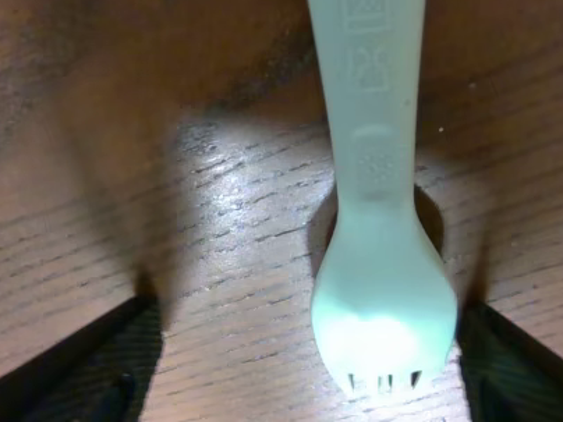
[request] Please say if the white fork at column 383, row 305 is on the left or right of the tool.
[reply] right
